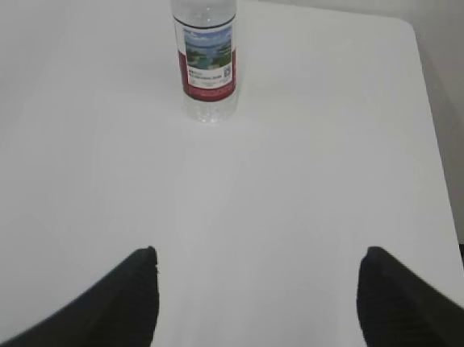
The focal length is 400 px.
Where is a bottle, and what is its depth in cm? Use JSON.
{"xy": [203, 22], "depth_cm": 34.4}
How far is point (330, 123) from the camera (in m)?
0.450
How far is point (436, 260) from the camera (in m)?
0.351
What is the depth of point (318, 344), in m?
0.302
